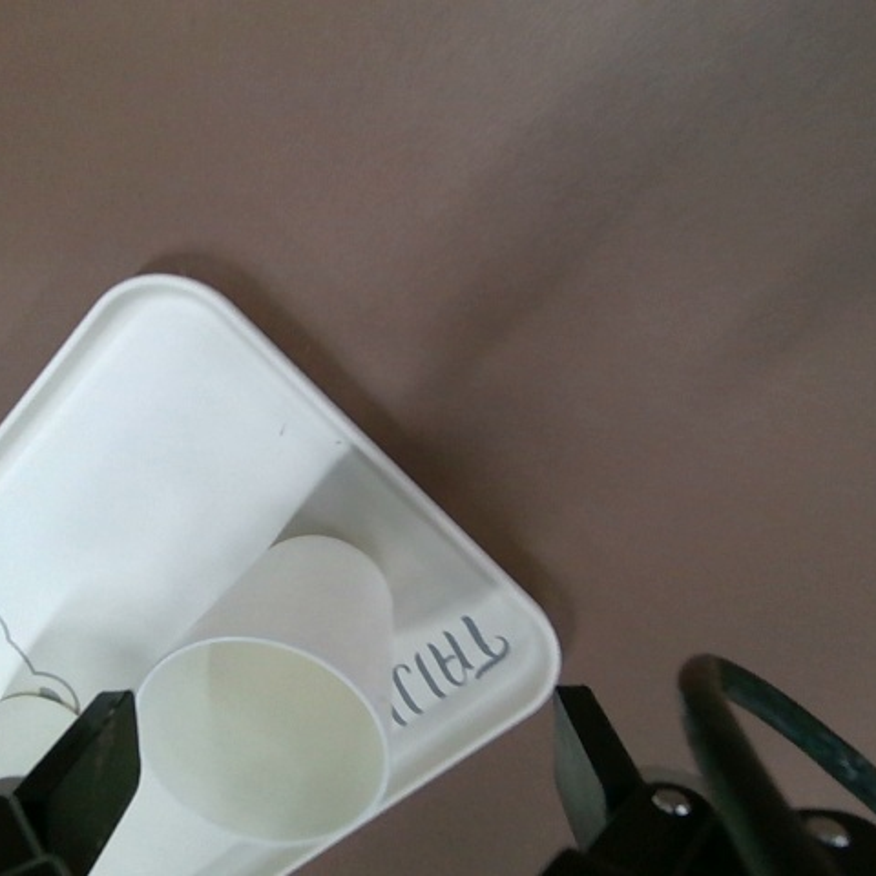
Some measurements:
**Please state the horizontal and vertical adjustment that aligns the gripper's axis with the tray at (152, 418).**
7.7 centimeters left; 5.6 centimeters up

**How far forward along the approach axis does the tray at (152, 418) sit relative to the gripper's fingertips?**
10.9 centimeters

